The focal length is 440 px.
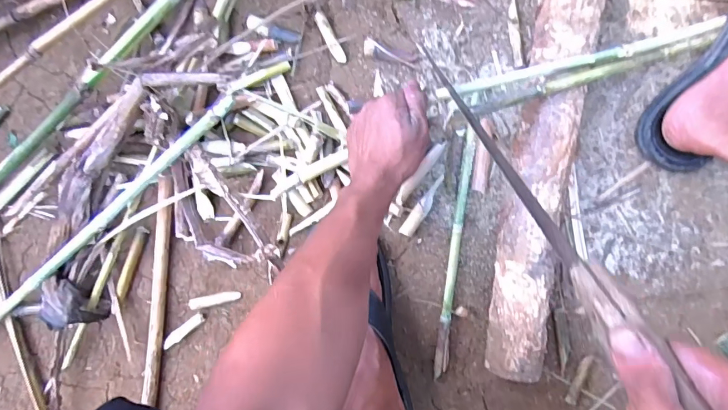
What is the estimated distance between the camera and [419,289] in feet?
1.765

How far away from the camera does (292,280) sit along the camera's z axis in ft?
0.994

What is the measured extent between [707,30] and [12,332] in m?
0.954

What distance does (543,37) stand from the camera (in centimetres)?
46.8

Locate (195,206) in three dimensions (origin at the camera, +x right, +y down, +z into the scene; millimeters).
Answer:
(-217, 1, 566)

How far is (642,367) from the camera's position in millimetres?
222

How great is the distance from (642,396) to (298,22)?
512 mm

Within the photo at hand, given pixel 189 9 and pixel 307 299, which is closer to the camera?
pixel 307 299

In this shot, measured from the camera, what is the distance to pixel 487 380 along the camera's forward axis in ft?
1.754

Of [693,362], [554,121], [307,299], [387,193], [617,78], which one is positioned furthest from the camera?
[617,78]

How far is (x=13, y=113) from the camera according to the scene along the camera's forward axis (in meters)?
0.614

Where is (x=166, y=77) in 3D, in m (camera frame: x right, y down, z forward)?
(-0.221, -0.142, 0.491)

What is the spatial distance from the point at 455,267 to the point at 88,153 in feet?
1.575

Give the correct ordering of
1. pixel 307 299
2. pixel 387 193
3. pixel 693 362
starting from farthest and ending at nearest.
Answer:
pixel 387 193, pixel 307 299, pixel 693 362

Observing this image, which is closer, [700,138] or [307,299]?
[307,299]

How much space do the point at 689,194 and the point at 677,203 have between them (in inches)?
0.65

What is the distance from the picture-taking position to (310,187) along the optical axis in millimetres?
543

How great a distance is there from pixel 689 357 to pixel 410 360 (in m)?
0.355

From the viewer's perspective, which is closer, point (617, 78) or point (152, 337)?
point (617, 78)

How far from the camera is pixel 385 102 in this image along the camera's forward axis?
424 millimetres

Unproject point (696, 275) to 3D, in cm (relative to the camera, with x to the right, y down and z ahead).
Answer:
(37.9, 8.0, 49.8)

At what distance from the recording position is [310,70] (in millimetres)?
549

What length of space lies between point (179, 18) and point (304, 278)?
17.24 inches
